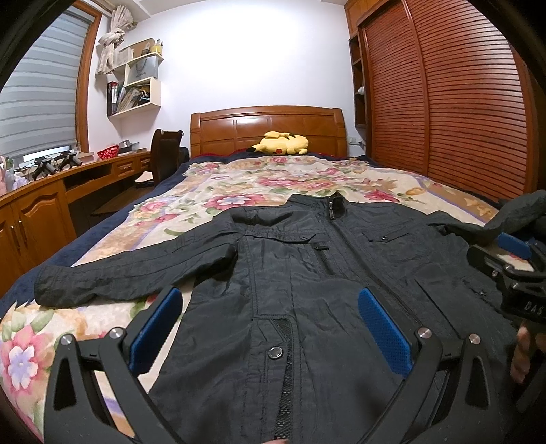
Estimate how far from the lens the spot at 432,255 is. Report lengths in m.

About 0.303 meters

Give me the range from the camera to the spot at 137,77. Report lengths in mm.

About 1301 millimeters

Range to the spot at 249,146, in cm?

About 175.5 centimeters

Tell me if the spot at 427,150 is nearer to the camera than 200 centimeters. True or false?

True

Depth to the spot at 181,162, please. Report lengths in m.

About 1.559 meters

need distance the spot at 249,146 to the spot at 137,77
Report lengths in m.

About 1.369 meters

